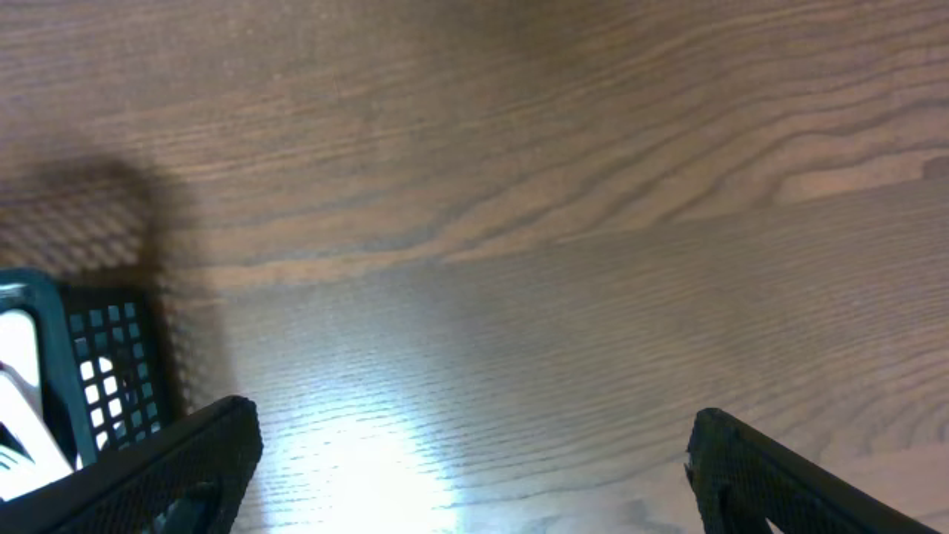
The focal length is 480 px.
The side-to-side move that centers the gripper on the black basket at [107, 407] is 19 cm to the left.
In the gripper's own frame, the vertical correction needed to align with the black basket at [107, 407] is 10 cm down.
